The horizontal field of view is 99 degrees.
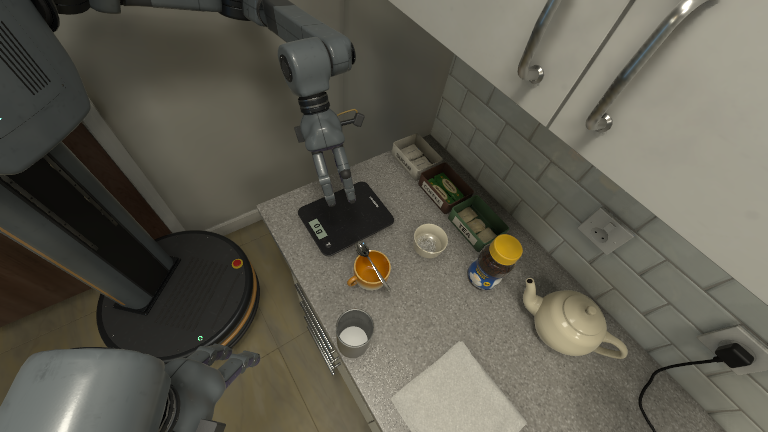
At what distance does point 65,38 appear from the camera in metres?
0.880

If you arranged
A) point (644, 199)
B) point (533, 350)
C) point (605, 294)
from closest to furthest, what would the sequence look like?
point (644, 199) < point (533, 350) < point (605, 294)

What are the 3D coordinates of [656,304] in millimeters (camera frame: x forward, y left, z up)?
(717, -597, -194)

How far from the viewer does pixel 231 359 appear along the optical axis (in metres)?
0.421

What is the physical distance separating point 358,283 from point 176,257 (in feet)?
3.619

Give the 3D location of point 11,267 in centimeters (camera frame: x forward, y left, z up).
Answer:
(127.3, 144.8, -20.0)

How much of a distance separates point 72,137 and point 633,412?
1.731m

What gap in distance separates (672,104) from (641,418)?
0.739 meters

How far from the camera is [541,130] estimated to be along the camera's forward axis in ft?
2.535

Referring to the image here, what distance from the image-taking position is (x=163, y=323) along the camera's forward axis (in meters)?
1.301

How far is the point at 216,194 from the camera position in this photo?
5.221 feet

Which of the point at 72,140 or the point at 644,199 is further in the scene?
the point at 72,140

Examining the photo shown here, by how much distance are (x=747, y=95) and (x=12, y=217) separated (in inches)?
50.34

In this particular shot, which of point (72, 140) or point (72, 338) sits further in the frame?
point (72, 338)

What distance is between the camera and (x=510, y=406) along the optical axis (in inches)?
26.83

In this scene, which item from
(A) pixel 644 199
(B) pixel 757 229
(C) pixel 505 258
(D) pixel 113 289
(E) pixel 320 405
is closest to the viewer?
(B) pixel 757 229

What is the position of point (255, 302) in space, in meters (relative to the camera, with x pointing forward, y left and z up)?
(1.546, 0.607, -0.408)

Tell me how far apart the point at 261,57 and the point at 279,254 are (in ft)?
3.281

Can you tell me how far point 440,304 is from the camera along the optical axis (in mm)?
796

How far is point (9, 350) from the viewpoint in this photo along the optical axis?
141.3cm

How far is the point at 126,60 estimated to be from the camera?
99.2cm

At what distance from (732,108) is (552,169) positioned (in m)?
0.548
